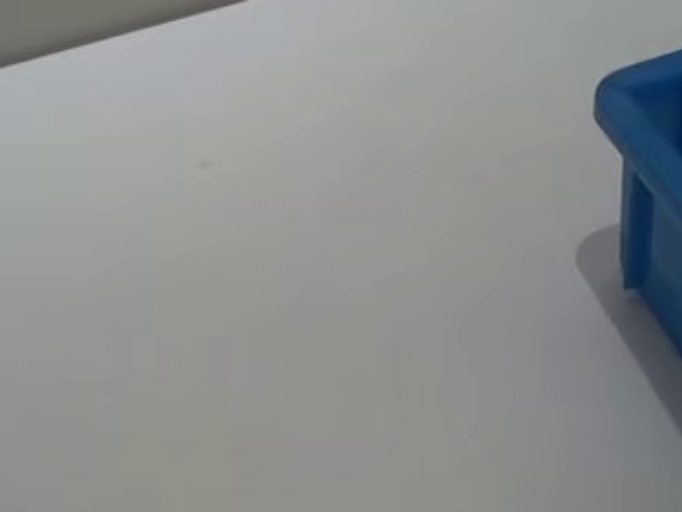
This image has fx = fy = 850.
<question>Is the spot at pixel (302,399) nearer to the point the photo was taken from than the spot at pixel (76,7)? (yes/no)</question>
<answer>yes</answer>
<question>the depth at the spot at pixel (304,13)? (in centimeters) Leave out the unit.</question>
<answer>43.4</answer>
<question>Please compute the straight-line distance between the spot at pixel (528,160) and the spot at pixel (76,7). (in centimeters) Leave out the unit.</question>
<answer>26.1</answer>
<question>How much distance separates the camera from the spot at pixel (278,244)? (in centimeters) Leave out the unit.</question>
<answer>32.1</answer>
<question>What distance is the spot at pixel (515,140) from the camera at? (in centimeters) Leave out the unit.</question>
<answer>34.1</answer>
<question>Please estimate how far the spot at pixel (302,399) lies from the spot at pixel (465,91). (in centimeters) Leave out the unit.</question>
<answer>16.7</answer>
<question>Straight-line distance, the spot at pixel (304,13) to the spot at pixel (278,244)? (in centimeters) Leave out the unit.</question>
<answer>16.3</answer>
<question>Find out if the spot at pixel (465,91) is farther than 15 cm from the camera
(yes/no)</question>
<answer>yes</answer>
